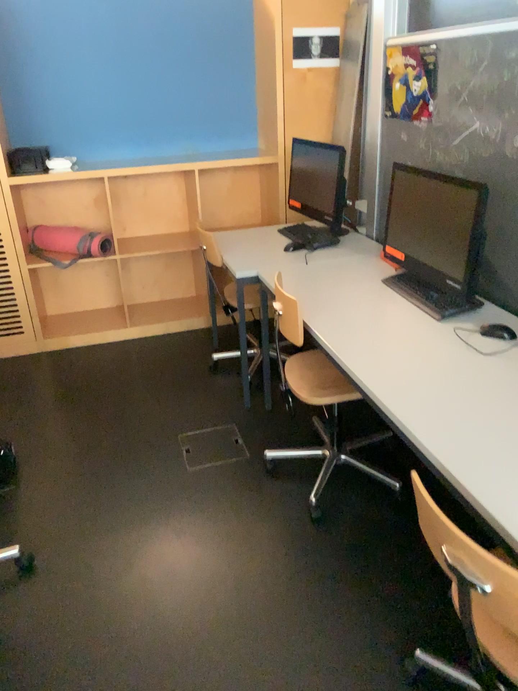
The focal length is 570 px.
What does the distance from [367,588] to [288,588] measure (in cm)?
25

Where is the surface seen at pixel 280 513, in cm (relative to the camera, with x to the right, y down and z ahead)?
(9, 67, 221)

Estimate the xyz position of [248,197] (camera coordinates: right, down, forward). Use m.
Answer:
(-0.07, -0.98, 4.00)

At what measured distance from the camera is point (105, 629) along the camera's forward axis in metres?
1.77

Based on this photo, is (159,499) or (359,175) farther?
(359,175)

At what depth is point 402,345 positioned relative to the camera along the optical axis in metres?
1.84

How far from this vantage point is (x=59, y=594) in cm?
189

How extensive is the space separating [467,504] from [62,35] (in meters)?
3.35

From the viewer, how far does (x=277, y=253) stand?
2881 mm

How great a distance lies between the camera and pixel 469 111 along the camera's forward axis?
211cm

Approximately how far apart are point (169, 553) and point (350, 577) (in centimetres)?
64

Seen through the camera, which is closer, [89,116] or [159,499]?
[159,499]

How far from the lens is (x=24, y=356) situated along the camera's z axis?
359 cm

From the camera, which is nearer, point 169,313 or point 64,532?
point 64,532

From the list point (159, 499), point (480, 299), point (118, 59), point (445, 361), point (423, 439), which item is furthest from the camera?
point (118, 59)

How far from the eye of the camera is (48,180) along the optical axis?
131 inches

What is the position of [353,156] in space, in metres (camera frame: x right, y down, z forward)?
(0.60, -1.13, 3.57)

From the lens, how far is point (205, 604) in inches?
72.2

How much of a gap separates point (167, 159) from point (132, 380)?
1.55 metres

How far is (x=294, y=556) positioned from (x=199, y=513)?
1.40 feet

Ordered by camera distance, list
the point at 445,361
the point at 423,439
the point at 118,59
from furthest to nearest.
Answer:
the point at 118,59 > the point at 445,361 > the point at 423,439

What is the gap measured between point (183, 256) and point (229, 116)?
100 centimetres

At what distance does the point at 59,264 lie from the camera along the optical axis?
12.1ft
